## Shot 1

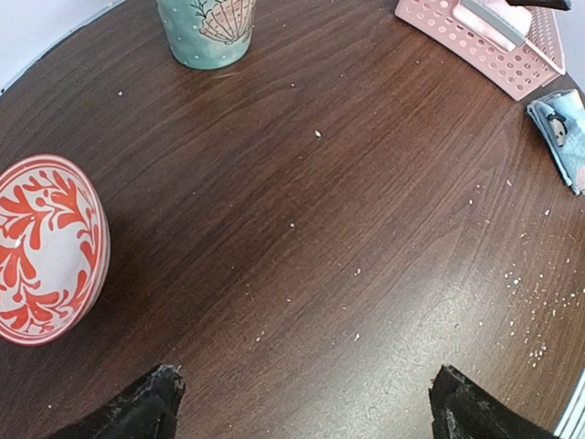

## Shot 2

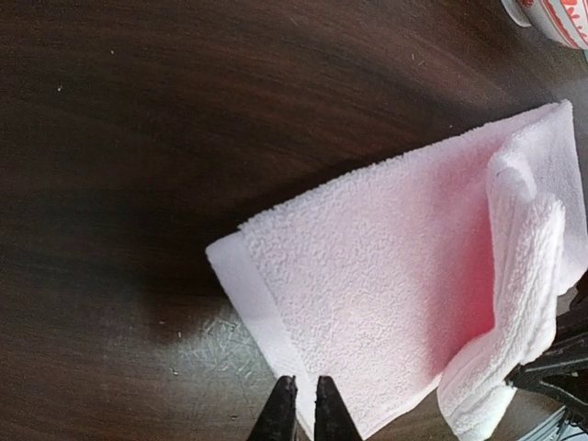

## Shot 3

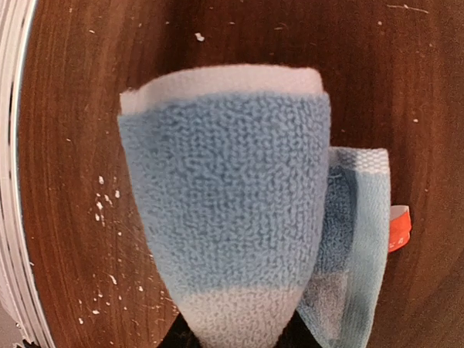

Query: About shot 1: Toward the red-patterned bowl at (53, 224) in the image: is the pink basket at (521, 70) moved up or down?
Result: down
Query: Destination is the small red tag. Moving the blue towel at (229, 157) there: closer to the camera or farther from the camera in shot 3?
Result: farther
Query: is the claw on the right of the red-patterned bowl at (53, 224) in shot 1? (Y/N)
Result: Y
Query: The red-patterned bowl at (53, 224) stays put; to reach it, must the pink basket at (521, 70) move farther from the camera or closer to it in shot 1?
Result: closer
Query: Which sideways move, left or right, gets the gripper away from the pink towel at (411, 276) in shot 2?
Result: left
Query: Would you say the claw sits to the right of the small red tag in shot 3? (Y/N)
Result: N
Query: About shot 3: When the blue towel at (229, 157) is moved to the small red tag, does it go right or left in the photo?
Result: right
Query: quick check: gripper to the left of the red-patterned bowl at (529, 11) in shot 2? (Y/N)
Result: Y
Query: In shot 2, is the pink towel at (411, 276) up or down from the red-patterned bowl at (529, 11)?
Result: down
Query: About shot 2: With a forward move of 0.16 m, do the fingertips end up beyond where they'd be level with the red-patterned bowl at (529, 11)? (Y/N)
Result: Y
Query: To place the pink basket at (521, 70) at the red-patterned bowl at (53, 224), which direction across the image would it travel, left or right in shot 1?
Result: left
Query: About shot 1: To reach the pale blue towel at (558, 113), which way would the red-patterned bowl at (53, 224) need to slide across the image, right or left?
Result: right
